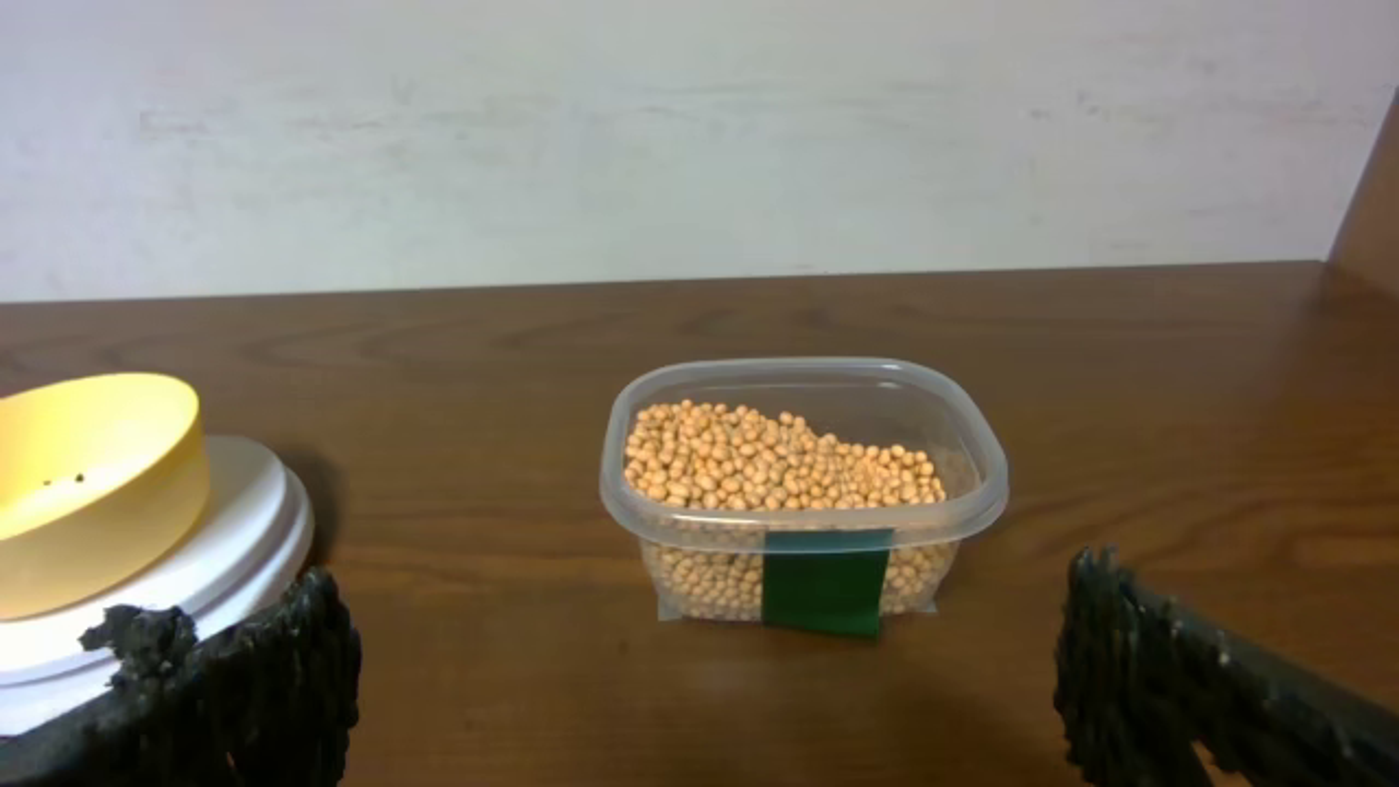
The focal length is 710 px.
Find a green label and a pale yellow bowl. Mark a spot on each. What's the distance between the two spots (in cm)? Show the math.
Green label: at (823, 580), depth ~ 26.6 cm
Pale yellow bowl: at (103, 462), depth ~ 32.1 cm
Offset across the image ~ 32.1 cm
Depth offset = 32.1 - 26.6 = 5.5 cm
Distance = sqrt(offset across the image**2 + depth offset**2) = sqrt(32.1**2 + 5.5**2) = 32.6 cm
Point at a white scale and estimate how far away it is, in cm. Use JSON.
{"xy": [226, 571], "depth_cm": 28.4}
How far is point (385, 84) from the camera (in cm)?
51.8
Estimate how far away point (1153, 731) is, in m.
0.071
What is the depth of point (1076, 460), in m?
0.387
